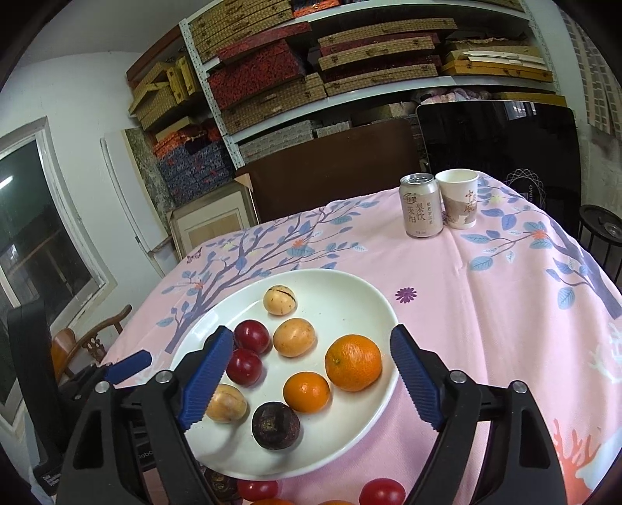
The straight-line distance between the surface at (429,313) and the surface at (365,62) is 109.0cm.
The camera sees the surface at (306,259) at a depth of 40.5cm.
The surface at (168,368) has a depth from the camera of 28.4cm.
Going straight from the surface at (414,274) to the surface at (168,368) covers 37.3cm.
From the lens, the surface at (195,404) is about 6.6cm away.
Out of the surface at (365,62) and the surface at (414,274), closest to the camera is the surface at (414,274).
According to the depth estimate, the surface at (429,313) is 23.0cm from the camera.
